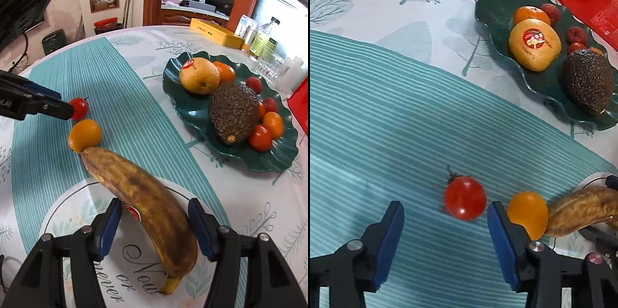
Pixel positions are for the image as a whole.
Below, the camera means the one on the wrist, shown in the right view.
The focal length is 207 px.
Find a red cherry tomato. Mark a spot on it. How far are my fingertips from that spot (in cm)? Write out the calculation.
Where the fingertips would meet: pixel (442, 208), depth ~ 13.1 cm
Red cherry tomato: pixel (464, 198), depth ~ 12.2 cm
Forward = object depth - fingertip depth = 12.2 - 13.1 = -0.9 cm
Right of the fingertips ~ 1.3 cm
Down from the fingertips ~ -0.8 cm
Distance = sqrt(forward**2 + right**2 + down**2) = sqrt((-0.9)**2 + 1.3**2 + (-0.8)**2) = 1.8 cm
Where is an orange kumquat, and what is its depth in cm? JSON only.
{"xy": [528, 214], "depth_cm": 12.4}
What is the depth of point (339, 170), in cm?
13.1
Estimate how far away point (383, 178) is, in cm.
13.7
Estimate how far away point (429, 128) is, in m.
0.15
